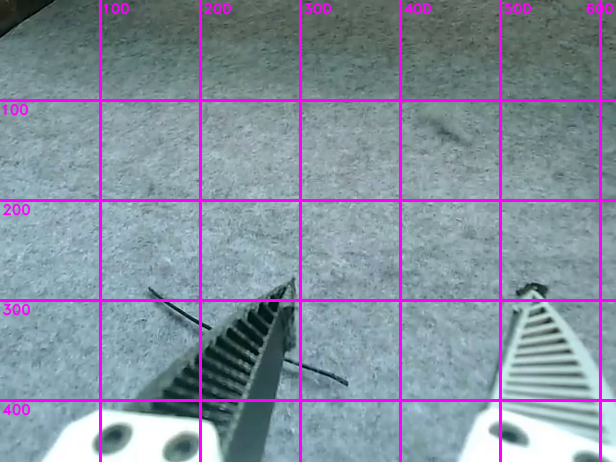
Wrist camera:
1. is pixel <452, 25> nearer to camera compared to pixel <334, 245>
No.
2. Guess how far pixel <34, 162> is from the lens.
Around 29.1 centimeters.
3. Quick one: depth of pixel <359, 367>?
That's 18.4 centimeters.
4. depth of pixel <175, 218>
24.7 centimeters, roughly.
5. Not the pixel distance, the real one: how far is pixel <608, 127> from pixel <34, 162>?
The distance is about 36.0 centimeters.
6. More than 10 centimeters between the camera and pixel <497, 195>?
Yes.
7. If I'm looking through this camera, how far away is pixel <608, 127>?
Pixel <608, 127> sits about 25.3 centimeters away.
